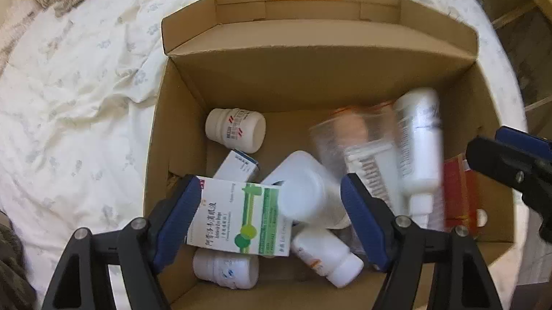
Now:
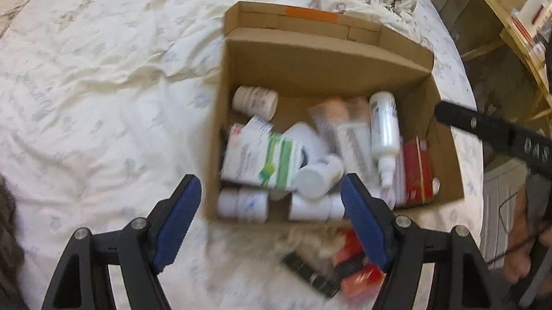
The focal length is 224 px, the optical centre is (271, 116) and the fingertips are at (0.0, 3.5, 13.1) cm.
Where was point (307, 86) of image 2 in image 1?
[305, 96]
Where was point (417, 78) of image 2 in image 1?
[458, 69]
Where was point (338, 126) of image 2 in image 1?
[351, 154]
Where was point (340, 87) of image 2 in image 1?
[354, 92]
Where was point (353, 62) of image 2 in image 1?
[365, 57]
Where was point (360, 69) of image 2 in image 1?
[377, 64]
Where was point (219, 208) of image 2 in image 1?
[195, 270]
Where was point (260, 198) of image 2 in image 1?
[240, 264]
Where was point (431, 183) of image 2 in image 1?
[475, 217]
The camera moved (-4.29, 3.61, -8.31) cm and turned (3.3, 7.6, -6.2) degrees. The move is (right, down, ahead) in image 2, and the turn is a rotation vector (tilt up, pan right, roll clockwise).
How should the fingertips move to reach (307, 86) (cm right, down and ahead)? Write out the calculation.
In image 1: (305, 96)
Lens distortion: small
Corrected for the turn = (305, 96) rotated by (-3.3, -7.6, 6.2) degrees = (276, 111)
Disparity in x = 276 - 307 = -31 px
Pixels from centre = 276 - 271 = 5 px
Depth = (focal length * move right - pixels from centre * move ahead) / disparity = (224 * (-4.29) - 5 * (-8.31)) / (-31) = (-960.96 - (-41.55)) / (-31) = -919.41 / (-31) = 29.7 cm
Right of the camera = (x - centre x) * depth / focal length = (307 - 271) * 29.7 / 224 = 4.8 cm
Down from the camera = (y - centre y) * depth / focal length = (86 - 116) * 29.7 / 224 = -4.0 cm
From the fingertips = (right, down, depth) - fingertips = (4.8, -4.0, 29.7) - (0.0, 3.5, 13.1) = (4.8, -7.5, 16.6) cm
If I closed now, would that point be between the fingertips? no
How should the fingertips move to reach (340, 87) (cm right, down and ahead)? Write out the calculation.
In image 1: (354, 92)
Lens distortion: small
Corrected for the turn = (354, 92) rotated by (-3.3, -7.6, 6.2) degrees = (323, 113)
Disparity in y = 113 - 87 = 26 px
Pixels from centre = 113 - 116 = -3 px
Depth = (focal length * move down - pixels from centre * move ahead) / disparity = (224 * 3.61 - (-3) * (-8.31)) / 26 = (808.64 - 24.93) / 26 = 783.71 / 26 = 30.1 cm
Right of the camera: about 9.6 cm
Down from the camera: about -4.0 cm
From the fingertips = (right, down, depth) - fingertips = (9.6, -4.0, 30.1) - (0.0, 3.5, 13.1) = (9.6, -7.5, 17.0) cm
If I closed now, would that point be between the fingertips? no
